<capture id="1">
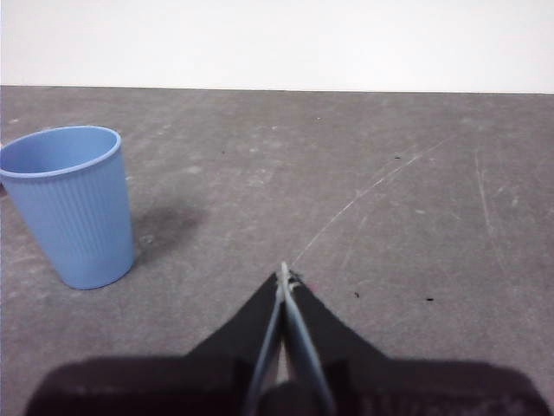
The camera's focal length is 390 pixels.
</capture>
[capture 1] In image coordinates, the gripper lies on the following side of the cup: right.
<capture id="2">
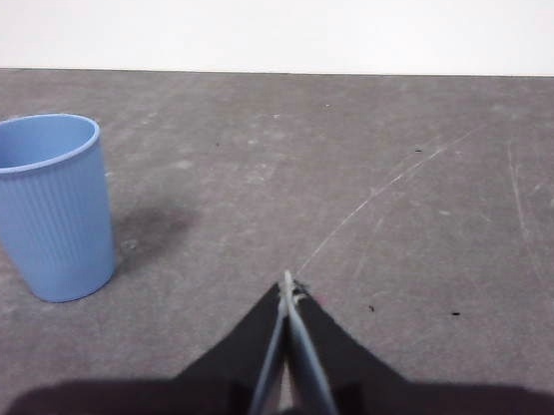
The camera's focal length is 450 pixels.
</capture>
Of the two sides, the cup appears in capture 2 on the left.
